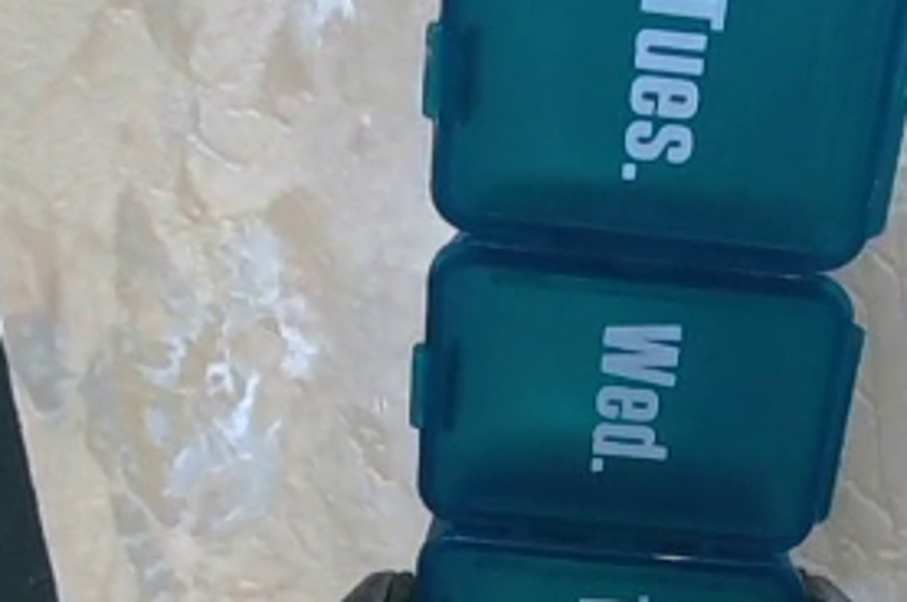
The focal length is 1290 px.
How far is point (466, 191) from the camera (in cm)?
10.9
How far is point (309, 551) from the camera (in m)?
0.234
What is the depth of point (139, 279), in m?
0.227
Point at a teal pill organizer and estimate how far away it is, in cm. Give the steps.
Position in the image: (682, 83)
Edges: (431, 57), (906, 110)
Size in the image = √((906 − 431)² + (110 − 57)²) = 478 px
Real size ≈ 4.0 cm
Distance = focal length × real size ÷ size in the image = 1290 × 4.0 ÷ 478 = 10.8 cm
